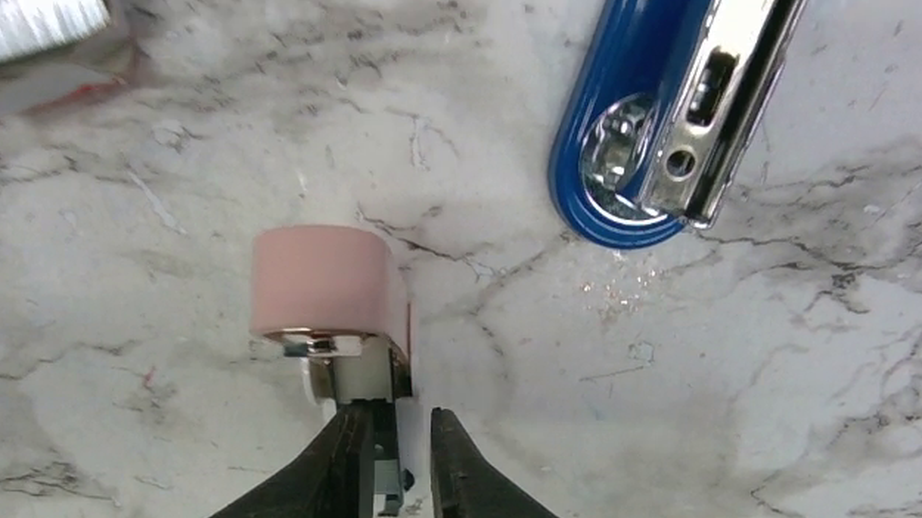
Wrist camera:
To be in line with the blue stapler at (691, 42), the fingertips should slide 5.4 cm to the right.
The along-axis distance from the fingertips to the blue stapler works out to 3.5 cm.
